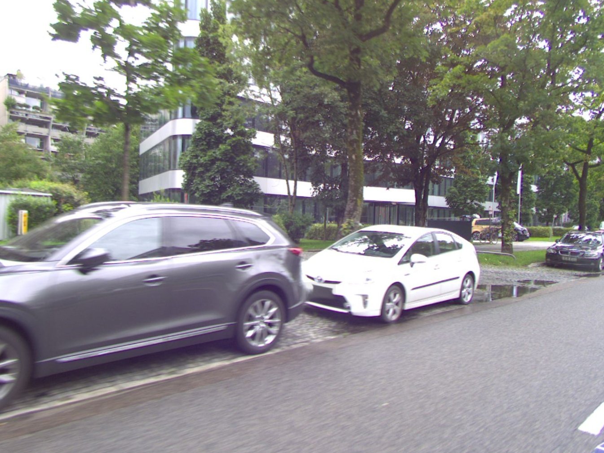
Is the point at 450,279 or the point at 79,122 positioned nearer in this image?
the point at 79,122

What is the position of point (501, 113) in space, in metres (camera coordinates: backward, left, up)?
(-18.98, -7.97, 4.36)

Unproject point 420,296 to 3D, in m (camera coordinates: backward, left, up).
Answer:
(-7.95, -2.01, -1.16)

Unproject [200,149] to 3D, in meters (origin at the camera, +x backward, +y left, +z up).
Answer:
(-24.23, 5.65, 4.08)

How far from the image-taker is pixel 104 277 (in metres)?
3.87

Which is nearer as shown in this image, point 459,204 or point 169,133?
point 169,133

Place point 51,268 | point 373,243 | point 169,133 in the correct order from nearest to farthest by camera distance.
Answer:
point 51,268 < point 373,243 < point 169,133

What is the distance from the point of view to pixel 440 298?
8480mm

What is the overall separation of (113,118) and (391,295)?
5.30 meters

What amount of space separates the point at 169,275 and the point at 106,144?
43218mm

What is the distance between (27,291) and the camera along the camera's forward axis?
11.0 feet

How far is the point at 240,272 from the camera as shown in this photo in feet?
16.1

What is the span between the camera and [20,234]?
186 inches

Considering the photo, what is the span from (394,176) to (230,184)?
1029 cm

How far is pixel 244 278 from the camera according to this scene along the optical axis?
499cm

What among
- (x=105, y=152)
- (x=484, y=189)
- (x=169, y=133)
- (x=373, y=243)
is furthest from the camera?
(x=484, y=189)

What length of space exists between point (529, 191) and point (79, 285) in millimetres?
59315

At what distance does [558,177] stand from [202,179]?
188 feet

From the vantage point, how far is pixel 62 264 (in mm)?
3614

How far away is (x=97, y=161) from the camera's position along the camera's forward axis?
40597 mm

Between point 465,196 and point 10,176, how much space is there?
3988cm

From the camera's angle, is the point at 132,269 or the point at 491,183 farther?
the point at 491,183

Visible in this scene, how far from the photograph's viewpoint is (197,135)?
951 inches
